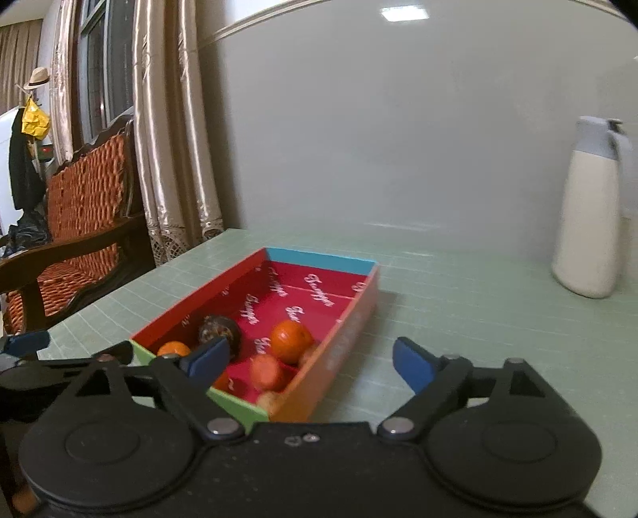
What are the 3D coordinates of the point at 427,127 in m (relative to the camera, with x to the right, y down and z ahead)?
(0.212, -0.262, 0.467)

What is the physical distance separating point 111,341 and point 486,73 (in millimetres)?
726

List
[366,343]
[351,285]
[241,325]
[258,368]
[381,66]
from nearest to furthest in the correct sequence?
[258,368], [366,343], [241,325], [351,285], [381,66]

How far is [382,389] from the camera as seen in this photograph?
0.249 meters

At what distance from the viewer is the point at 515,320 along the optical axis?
305mm

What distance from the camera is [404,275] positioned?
44.1cm

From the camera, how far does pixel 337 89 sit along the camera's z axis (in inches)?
20.49

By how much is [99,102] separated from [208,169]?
1580 millimetres

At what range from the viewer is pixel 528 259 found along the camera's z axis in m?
0.445

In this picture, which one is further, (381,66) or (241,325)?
(381,66)

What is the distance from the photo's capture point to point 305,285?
417 mm

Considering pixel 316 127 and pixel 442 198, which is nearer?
pixel 442 198

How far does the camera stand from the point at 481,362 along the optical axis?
256 mm

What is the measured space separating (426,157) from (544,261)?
30.2 centimetres

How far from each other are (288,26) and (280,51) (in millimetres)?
67

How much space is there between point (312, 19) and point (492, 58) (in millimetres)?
376

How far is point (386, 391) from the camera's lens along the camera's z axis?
0.809 ft

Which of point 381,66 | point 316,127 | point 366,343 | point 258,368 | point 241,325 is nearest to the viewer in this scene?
point 258,368

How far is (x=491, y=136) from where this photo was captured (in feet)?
1.349

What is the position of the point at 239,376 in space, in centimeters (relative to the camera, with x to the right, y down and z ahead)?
(-7.0, 10.3, 27.3)

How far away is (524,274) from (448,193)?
204 mm

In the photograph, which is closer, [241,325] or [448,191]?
[241,325]

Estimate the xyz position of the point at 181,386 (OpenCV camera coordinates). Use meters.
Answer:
(-0.036, 0.032, 0.073)
